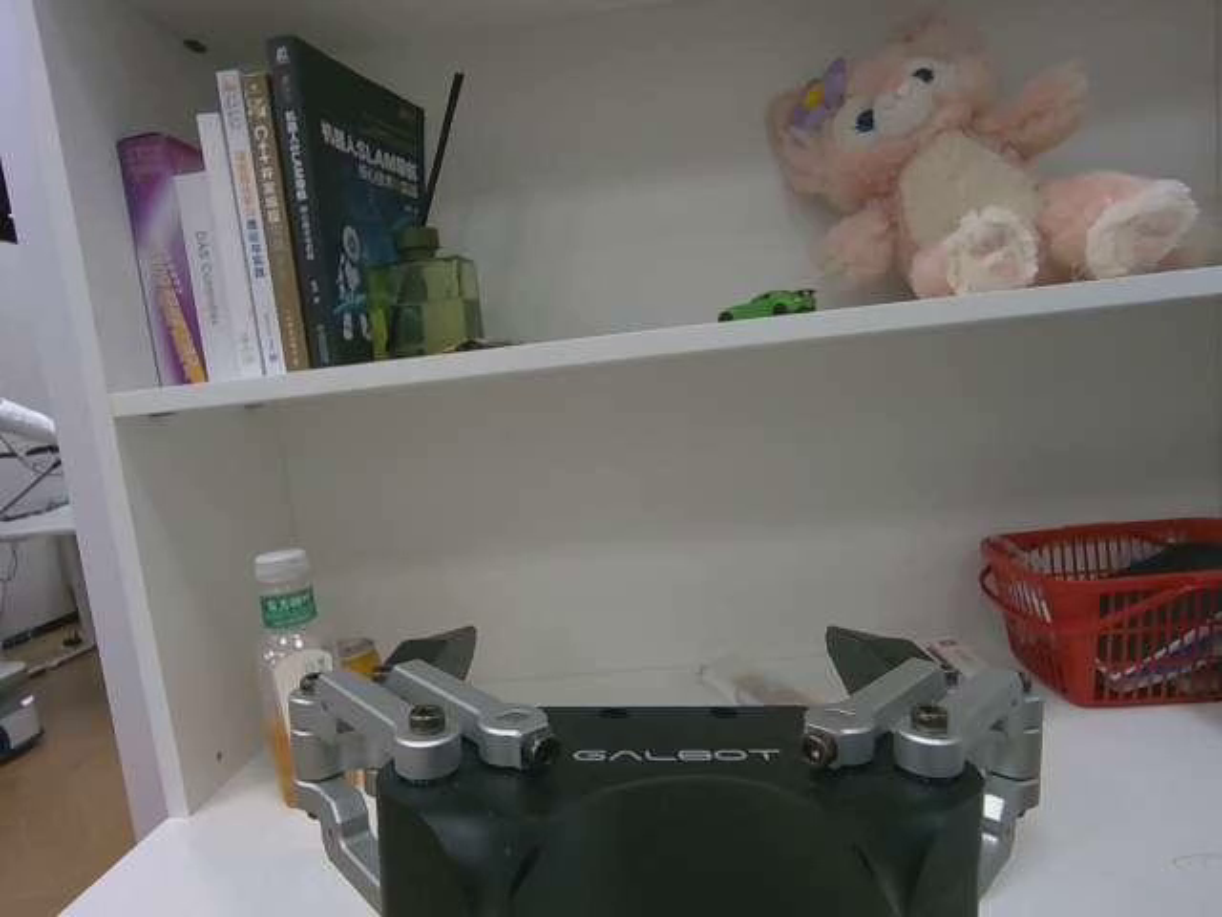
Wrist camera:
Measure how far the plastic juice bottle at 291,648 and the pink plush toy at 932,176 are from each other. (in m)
That's roughly 0.657 m.
